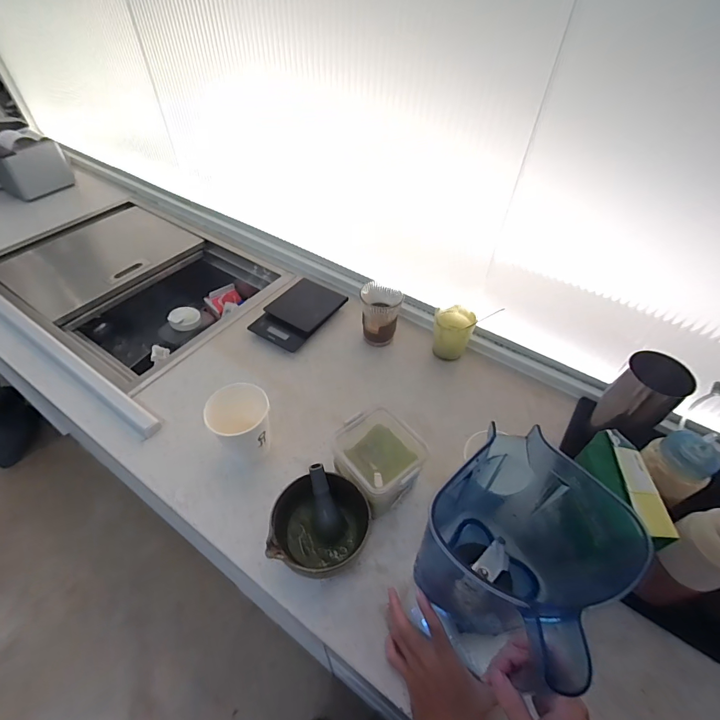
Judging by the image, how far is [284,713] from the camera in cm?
102.9

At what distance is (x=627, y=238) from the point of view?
57.2 centimetres

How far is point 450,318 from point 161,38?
80.9 centimetres

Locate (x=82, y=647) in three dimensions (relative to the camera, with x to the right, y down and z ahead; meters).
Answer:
(-0.769, 0.795, 1.094)

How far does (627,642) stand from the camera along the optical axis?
465 millimetres

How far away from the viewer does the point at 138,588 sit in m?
1.181

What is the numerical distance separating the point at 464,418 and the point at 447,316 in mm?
192

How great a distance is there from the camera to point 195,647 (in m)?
1.088

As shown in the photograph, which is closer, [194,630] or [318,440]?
[318,440]

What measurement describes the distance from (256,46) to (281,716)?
1.566 metres

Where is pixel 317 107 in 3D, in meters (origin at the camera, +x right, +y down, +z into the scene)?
(-0.086, -0.518, 0.810)

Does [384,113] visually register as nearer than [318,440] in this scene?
No

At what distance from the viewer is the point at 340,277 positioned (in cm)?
88.9

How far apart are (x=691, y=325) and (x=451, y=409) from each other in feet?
1.207

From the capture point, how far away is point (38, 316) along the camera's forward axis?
2.630ft

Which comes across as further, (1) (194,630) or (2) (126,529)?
(2) (126,529)

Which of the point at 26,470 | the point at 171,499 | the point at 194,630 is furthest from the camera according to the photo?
the point at 26,470

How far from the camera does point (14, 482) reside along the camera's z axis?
1457 millimetres

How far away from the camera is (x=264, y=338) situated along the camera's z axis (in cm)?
76.7

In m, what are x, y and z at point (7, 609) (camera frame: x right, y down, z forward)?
(-1.046, 0.740, 1.172)

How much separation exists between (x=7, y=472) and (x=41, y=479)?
12.3 centimetres

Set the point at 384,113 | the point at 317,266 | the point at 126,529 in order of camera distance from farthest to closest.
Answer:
the point at 126,529 → the point at 317,266 → the point at 384,113

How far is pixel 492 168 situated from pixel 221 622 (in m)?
1.299
